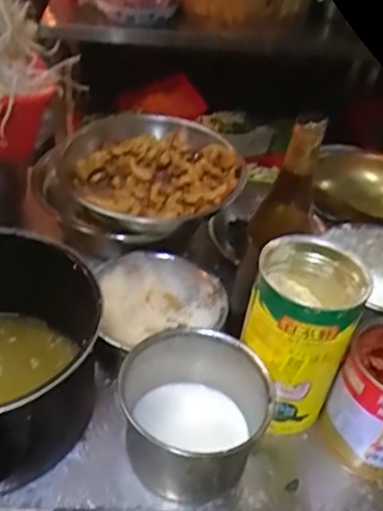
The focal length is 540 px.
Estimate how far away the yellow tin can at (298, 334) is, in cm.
55.6
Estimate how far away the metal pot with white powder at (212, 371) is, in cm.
53.2
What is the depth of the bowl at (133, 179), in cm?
75.3
